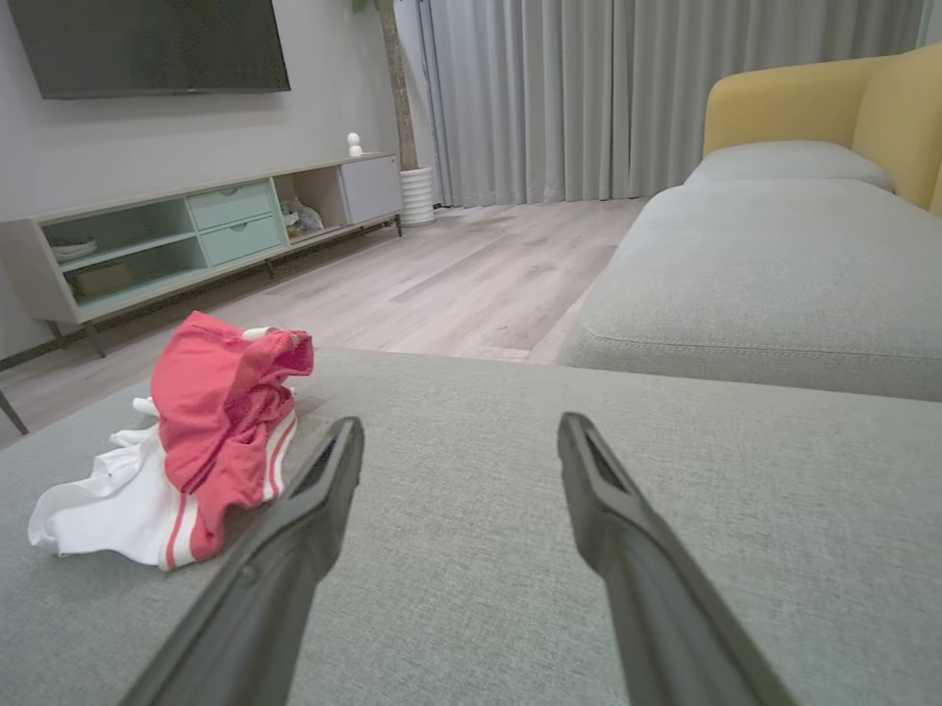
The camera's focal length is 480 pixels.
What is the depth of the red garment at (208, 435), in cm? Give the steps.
Real size ≈ 7.9 cm
Edges: (158, 423), (282, 454)
Size in pixels = √((282 - 158)² + (454 - 423)²) = 128 px
Distance from the camera = focal length × real size / size in pixels = 480 × 7.9 / 128 = 29.6 cm
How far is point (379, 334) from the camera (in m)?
1.57
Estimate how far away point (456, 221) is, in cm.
331.5
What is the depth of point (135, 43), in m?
1.85
